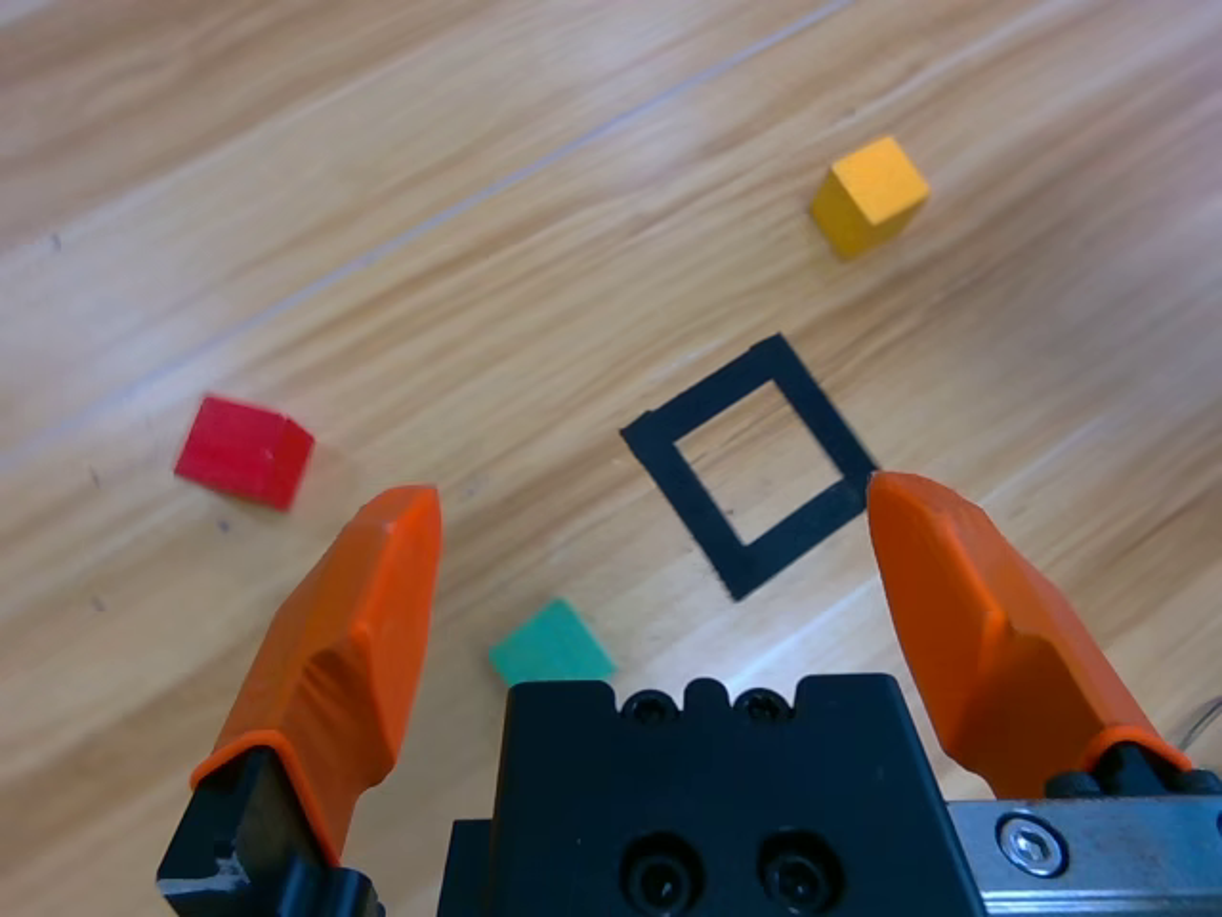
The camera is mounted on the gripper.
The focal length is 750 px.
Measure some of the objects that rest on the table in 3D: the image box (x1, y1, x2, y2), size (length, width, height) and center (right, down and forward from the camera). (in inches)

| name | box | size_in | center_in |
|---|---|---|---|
| red cube | [174, 395, 313, 510] | [1.8, 1.6, 1.6] | [-6.6, 0.0, 13.9] |
| yellow cube | [811, 136, 930, 260] | [1.8, 1.8, 1.6] | [5.3, -5.2, 15.7] |

